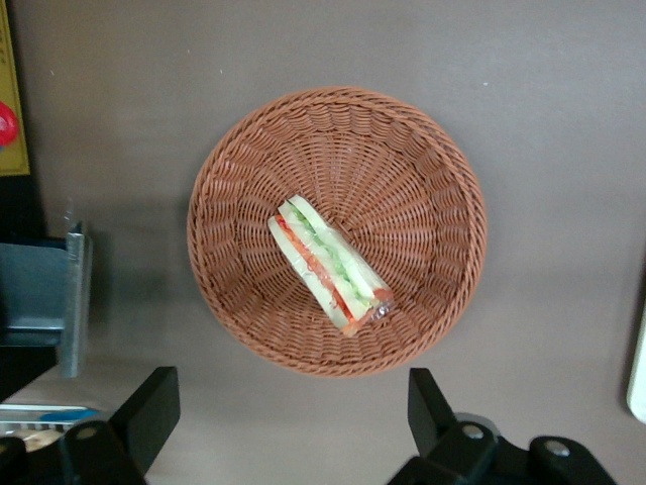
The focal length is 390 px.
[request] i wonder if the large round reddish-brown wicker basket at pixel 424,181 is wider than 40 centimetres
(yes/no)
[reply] No
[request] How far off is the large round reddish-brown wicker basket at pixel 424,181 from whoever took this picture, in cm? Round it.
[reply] 41
